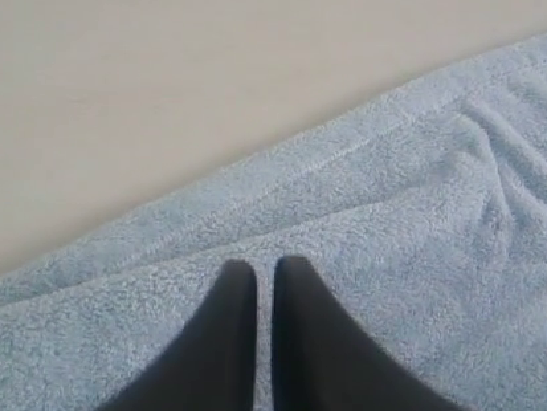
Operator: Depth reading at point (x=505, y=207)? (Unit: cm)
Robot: 38.9 centimeters
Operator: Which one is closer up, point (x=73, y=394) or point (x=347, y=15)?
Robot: point (x=73, y=394)
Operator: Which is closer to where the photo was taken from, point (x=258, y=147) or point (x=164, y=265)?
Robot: point (x=164, y=265)
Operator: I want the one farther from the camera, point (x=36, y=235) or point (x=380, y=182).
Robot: point (x=380, y=182)
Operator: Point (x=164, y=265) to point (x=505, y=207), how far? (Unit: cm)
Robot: 20.6 centimeters
